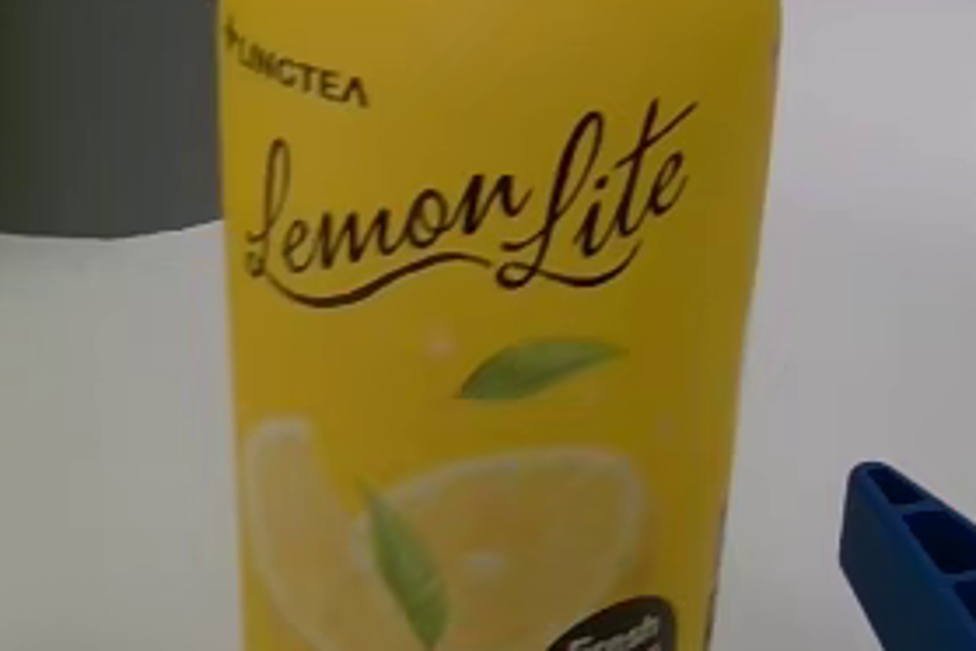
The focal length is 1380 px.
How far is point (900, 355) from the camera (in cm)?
37.4
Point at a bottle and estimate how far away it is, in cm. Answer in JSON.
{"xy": [498, 99], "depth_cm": 13.1}
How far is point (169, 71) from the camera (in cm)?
42.1
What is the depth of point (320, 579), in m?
0.159
